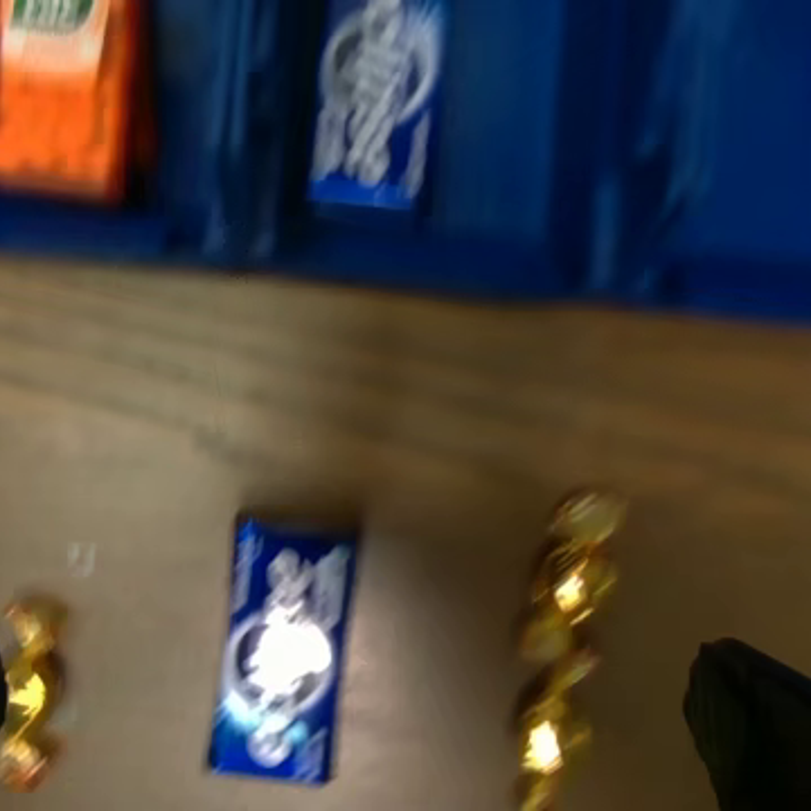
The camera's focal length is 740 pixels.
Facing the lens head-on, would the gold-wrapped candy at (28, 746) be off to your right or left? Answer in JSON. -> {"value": "right"}
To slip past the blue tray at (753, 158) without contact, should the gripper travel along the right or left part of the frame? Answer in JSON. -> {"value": "left"}
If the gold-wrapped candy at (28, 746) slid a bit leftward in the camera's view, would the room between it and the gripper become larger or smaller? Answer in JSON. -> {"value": "larger"}
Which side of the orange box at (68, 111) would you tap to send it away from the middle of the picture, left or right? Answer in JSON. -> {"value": "right"}
